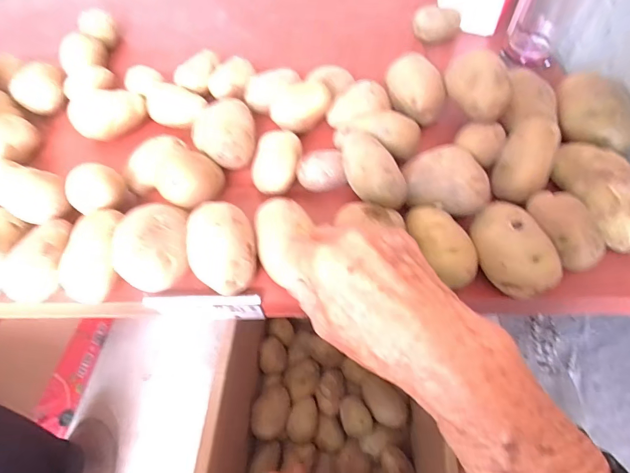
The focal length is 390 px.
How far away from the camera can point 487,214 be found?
1.131ft

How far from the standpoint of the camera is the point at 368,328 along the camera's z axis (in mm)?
195

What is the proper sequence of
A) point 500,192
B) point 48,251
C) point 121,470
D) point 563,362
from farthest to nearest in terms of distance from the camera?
1. point 121,470
2. point 563,362
3. point 500,192
4. point 48,251

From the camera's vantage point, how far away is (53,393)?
0.636 metres

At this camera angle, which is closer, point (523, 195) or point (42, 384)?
point (523, 195)

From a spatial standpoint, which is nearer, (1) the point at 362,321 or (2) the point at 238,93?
(1) the point at 362,321

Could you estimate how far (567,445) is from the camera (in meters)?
0.162

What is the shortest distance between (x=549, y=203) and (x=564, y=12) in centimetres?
30.3

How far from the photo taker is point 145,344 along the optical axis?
0.762m

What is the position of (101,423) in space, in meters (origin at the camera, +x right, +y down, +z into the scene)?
(-0.379, 0.332, 0.684)

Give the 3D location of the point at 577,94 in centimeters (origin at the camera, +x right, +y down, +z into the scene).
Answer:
(27.4, -14.8, 40.2)

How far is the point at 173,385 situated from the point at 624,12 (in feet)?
2.773

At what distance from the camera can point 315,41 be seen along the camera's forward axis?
58.1 cm

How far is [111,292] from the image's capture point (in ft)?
1.126

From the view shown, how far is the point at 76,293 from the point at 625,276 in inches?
19.73

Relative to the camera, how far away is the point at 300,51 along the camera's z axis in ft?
1.878

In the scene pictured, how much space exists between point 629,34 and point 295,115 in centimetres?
36.2

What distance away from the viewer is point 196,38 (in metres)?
0.593

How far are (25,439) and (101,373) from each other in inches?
9.97

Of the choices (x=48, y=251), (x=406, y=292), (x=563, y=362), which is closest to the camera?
(x=406, y=292)

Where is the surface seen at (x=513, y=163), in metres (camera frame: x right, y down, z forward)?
(0.192, -0.071, 0.373)

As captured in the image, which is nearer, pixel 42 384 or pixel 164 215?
pixel 164 215

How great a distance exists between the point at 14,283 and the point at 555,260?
1.529ft
